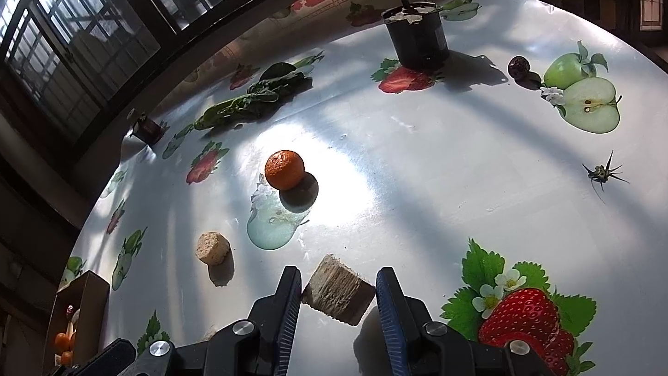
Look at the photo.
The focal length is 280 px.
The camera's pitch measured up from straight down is 47°.
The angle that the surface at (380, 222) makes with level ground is 0°.
